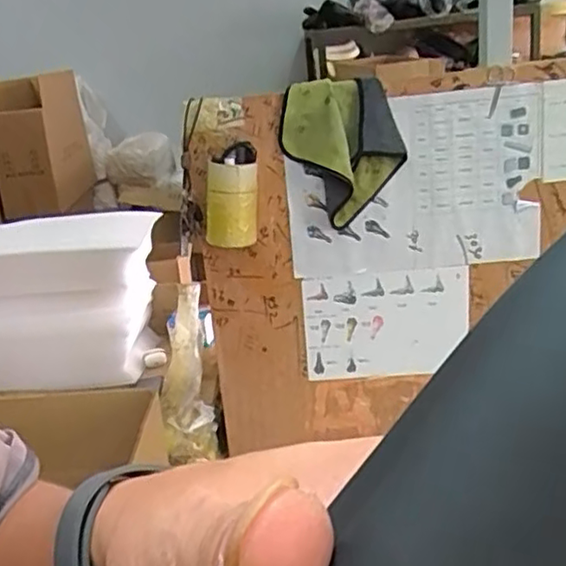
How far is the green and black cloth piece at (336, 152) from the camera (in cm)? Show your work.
Edge pixels: (295, 83), (373, 200)
Real span ~ 22.2 cm
Apparent span = sqrt((373 - 295)**2 + (200 - 83)**2) = 141 px
Focal length ~ 650 px
Distance = focal length * real span / apparent span = 650 * 22.2 / 141 = 102.3 cm
